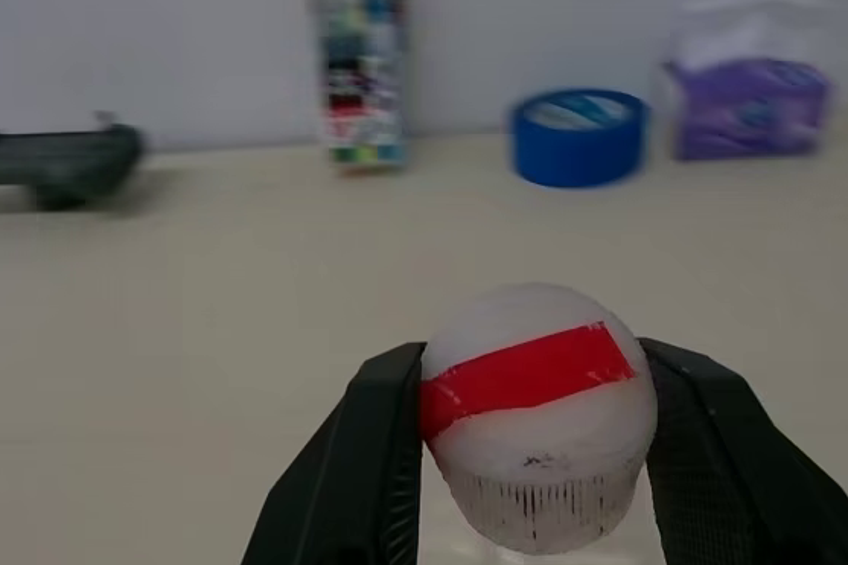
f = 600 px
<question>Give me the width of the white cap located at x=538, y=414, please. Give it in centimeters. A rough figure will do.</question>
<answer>about 3 centimeters</answer>
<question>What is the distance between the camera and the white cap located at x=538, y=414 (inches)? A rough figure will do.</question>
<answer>about 3 inches</answer>
